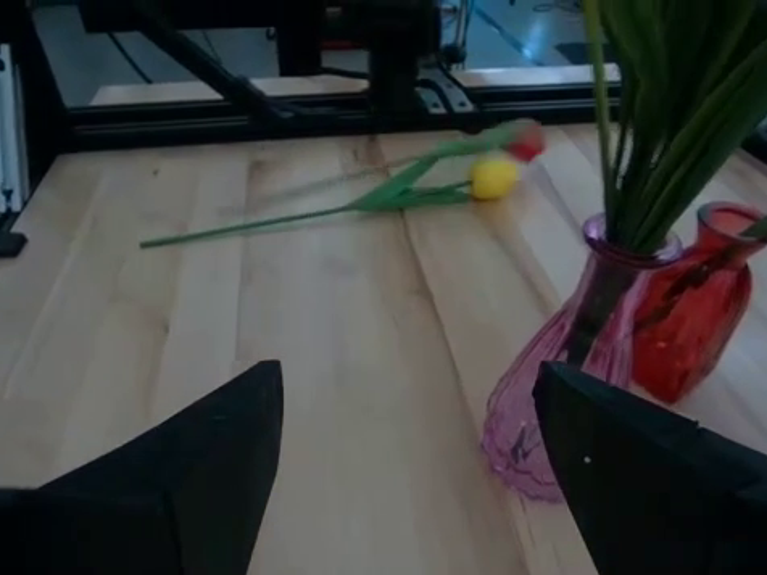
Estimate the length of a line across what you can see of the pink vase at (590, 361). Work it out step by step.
Physical span: about 4.4 cm
Endpoints: (538, 333), (628, 382)
Apparent span = sqrt((628 - 538)^2 + (382 - 333)^2) = 102 px
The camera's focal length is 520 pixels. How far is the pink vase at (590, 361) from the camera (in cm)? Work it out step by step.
Depth = focal length * physical span / apparent span = 520 * 4.4 / 102 = 22.4 cm
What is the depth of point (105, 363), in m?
0.327
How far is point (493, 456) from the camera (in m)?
0.270
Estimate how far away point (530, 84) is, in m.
0.633
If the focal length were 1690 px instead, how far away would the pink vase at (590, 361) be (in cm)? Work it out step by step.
Depth = focal length * physical span / apparent span = 1690 * 4.4 / 102 = 72.9 cm
